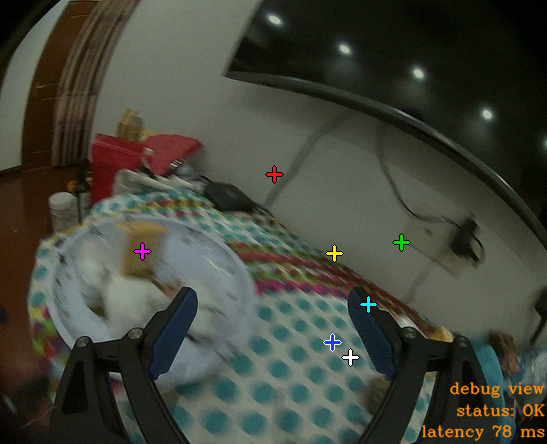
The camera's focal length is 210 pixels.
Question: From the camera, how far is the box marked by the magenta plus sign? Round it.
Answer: 7 inches

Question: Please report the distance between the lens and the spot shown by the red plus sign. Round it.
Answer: 20 inches

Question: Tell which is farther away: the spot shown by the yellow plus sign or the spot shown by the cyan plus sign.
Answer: the spot shown by the yellow plus sign

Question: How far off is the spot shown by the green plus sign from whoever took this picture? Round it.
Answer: 15 inches

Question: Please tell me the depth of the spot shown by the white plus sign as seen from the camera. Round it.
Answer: 9 inches

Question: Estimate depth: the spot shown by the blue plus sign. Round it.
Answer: 9 inches

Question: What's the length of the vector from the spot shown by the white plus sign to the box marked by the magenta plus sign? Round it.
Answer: 11 inches

